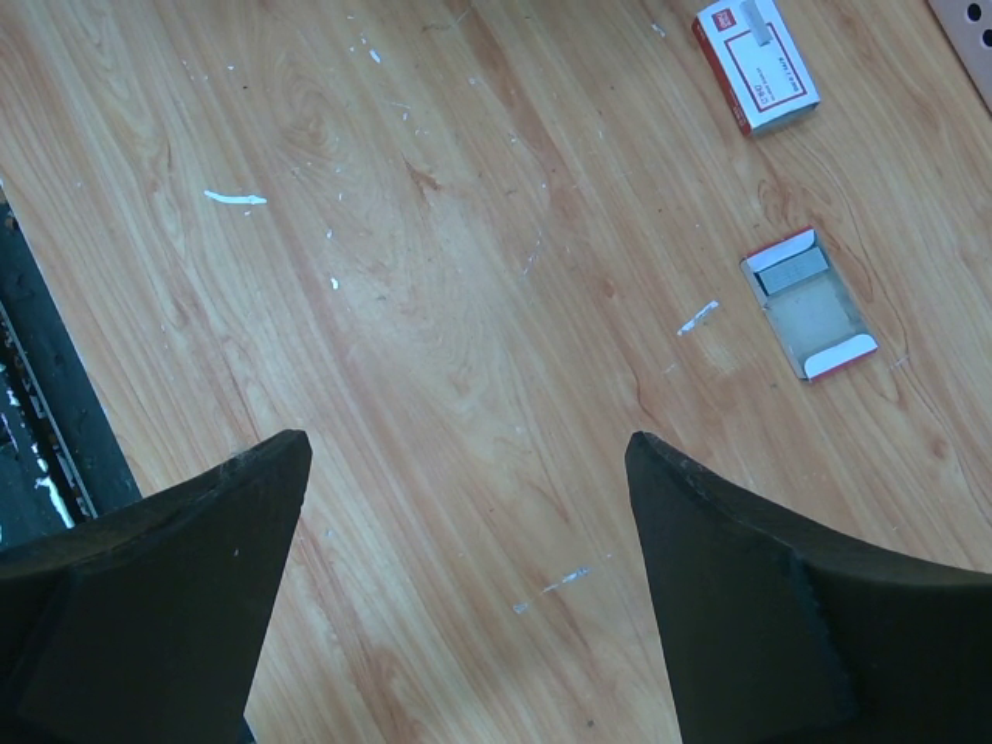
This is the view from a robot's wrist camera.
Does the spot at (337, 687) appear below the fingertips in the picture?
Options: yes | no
yes
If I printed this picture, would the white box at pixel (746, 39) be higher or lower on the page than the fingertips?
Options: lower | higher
higher
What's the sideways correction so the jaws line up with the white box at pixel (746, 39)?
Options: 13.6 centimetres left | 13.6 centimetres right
13.6 centimetres right
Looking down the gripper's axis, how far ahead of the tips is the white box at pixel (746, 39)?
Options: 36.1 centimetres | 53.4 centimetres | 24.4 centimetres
24.4 centimetres
